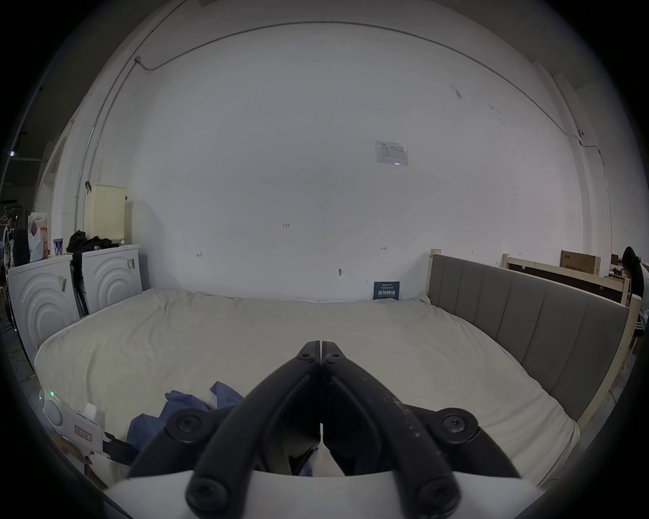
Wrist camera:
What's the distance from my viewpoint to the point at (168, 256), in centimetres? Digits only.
117.5
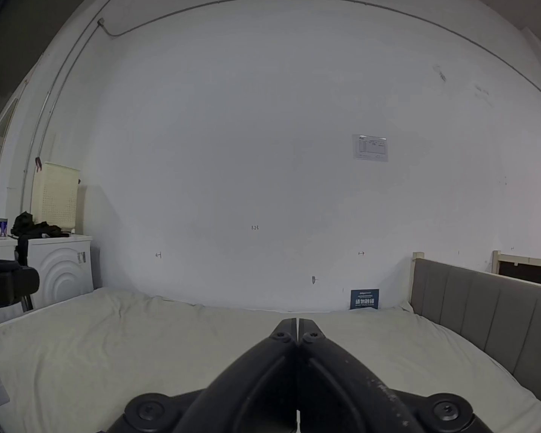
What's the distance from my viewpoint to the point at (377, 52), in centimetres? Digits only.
119.9
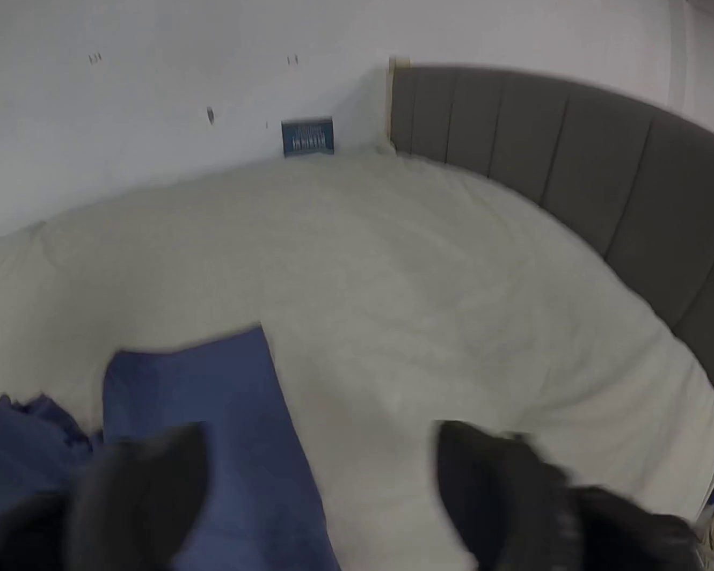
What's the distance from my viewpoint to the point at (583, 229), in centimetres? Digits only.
42.4
